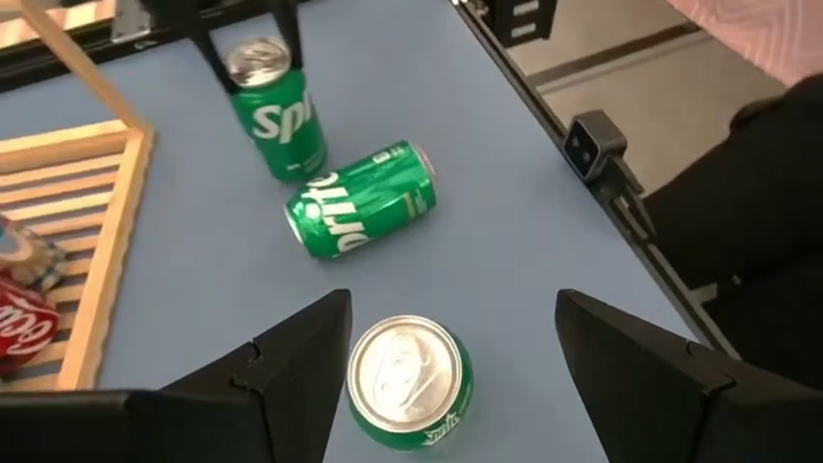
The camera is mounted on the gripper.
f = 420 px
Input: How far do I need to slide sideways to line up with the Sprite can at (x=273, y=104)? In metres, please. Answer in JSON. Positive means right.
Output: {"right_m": -0.121}
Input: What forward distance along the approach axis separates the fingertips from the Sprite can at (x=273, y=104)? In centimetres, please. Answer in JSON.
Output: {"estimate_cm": 24.0}
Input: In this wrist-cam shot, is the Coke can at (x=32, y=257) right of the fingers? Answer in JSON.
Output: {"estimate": false}
